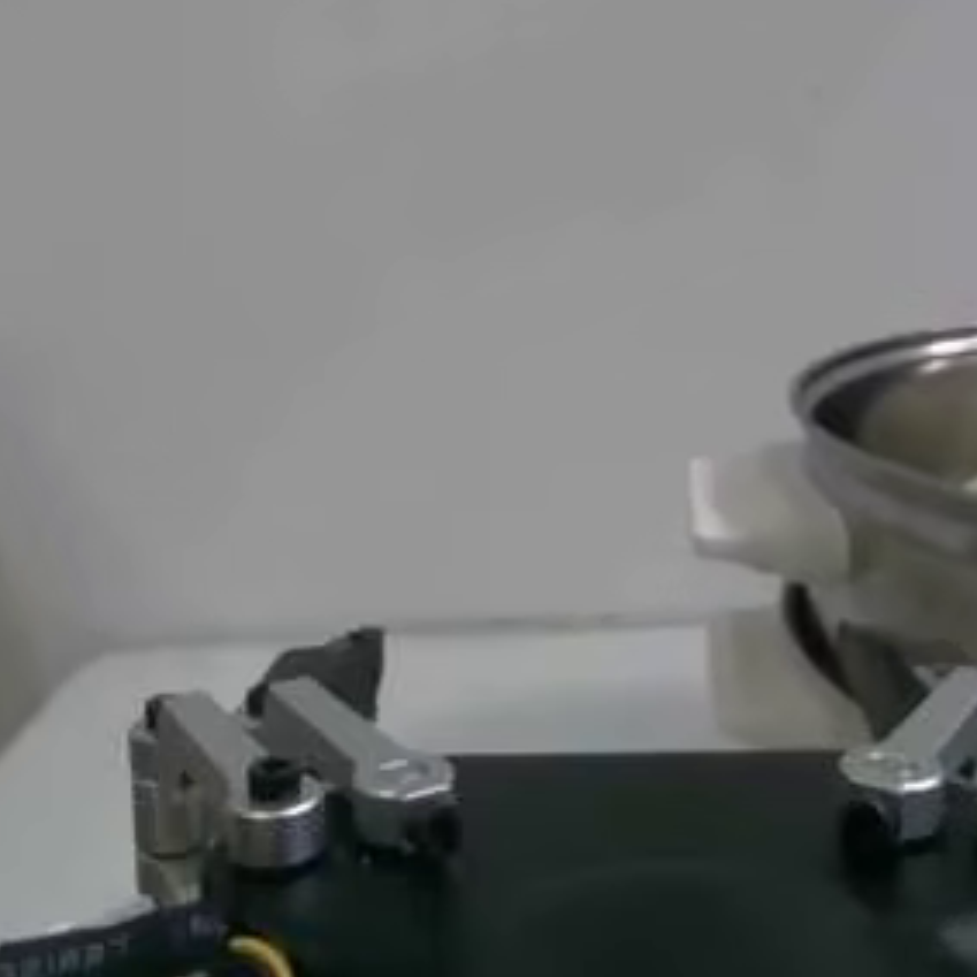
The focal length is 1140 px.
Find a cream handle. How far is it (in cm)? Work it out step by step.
Location: (764, 523)
Edge pixels: (688, 512), (837, 512)
Size in the image = 837 − 688 = 149 px
Physical size ≈ 4.6 cm
Depth = focal length × physical size ÷ size in the image = 1140 × 4.6 ÷ 149 = 35.2 cm
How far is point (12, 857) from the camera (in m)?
0.517
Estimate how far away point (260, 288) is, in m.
0.690
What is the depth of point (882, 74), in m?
0.652
